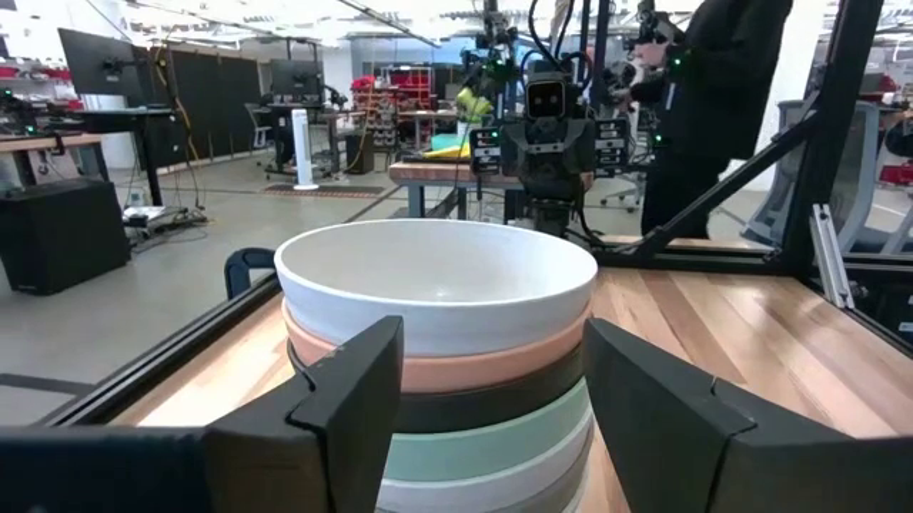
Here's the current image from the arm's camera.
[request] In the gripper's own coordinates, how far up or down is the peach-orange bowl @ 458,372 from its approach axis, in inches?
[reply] Down 1.8in
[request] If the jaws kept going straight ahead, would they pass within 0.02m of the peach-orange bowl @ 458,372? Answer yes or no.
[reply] No
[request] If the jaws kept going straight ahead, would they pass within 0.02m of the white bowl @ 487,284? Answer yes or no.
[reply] No
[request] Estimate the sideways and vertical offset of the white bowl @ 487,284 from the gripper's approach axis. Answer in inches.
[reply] Right 0.3in, down 2.3in
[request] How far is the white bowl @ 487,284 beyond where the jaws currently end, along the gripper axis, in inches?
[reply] 6.8in
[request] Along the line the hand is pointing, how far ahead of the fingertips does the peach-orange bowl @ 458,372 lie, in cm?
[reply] 5.8cm
